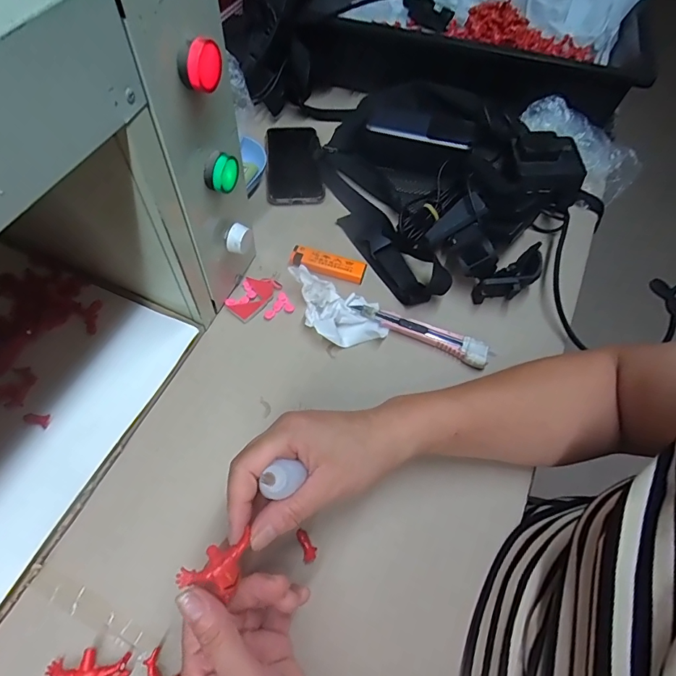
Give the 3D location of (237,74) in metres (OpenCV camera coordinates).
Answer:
(-0.123, -0.320, 0.514)

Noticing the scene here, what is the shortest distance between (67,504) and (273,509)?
0.177 metres

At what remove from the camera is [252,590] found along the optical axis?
0.261 metres

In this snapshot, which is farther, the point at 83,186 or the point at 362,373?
the point at 362,373

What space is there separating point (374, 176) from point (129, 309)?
326mm

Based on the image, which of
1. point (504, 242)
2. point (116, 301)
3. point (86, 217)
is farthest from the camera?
point (504, 242)

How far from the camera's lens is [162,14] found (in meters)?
0.225

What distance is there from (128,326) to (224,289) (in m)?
0.097

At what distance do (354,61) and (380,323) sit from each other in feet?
1.360

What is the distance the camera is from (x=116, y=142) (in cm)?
24.1

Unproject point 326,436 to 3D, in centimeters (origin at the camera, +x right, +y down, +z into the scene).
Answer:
(-0.8, 6.4, 27.7)

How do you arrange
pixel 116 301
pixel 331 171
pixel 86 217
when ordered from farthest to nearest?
pixel 331 171 → pixel 116 301 → pixel 86 217

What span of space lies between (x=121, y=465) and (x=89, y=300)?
0.167m

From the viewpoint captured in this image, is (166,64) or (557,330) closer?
(166,64)

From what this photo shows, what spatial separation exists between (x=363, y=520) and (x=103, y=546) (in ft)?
0.650

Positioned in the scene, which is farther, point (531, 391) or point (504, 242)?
point (504, 242)

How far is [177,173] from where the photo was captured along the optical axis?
0.284m

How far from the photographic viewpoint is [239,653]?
0.756ft

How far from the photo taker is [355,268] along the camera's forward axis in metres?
0.450

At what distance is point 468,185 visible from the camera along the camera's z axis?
469 millimetres

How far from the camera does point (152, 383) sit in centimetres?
37.2

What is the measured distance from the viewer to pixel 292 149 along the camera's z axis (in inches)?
21.75

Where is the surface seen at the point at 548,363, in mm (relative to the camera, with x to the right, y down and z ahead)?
(172, 21, 361)
